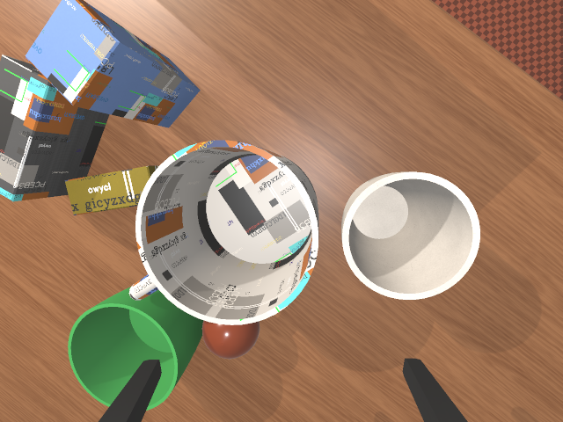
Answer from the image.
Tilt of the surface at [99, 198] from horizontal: 0 deg
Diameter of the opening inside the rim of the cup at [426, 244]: 2.0 inches
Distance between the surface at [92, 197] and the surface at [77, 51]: 4.1 inches
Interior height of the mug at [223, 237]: 3.0 inches
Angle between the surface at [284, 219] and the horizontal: 0 deg
